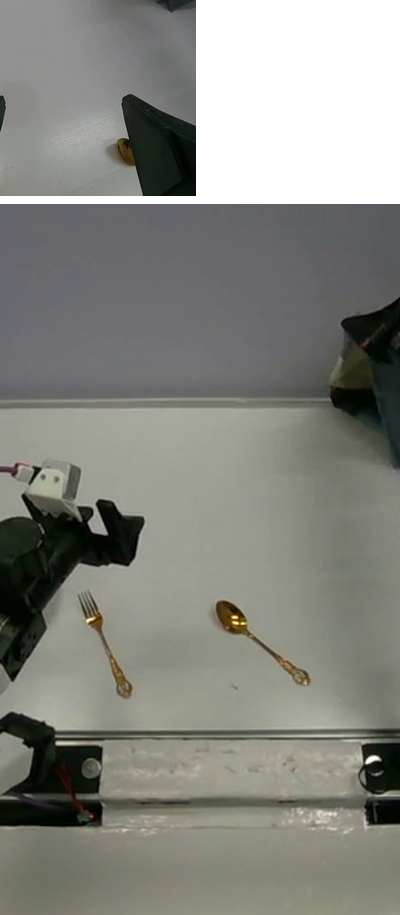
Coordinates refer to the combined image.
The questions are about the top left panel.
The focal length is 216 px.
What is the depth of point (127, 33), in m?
0.557
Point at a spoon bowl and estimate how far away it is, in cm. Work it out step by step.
Position in the image: (125, 150)
Edges: (122, 138), (128, 164)
Size in pixels = sqrt((128 - 122)^2 + (164 - 138)^2) = 27 px
True size ≈ 4.8 cm
Distance = focal length * true size / size in pixels = 216 * 4.8 / 27 = 38.4 cm
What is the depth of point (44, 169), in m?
0.350
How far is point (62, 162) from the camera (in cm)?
36.3
